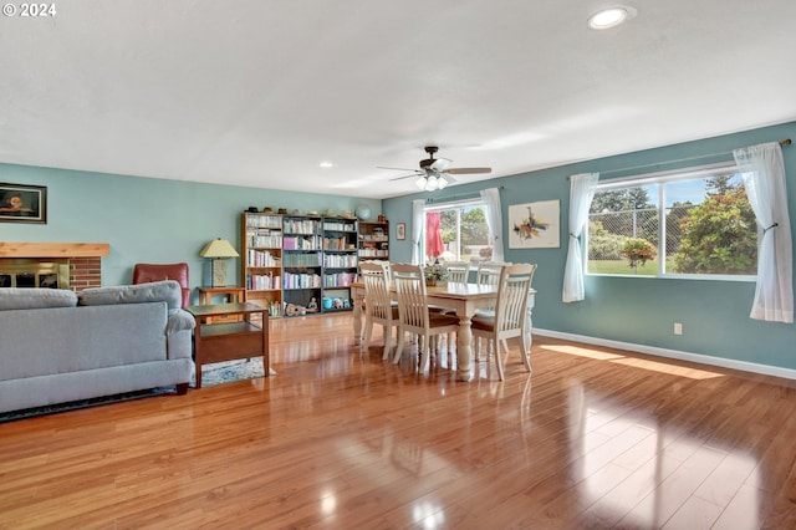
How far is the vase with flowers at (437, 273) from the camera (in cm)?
424.6
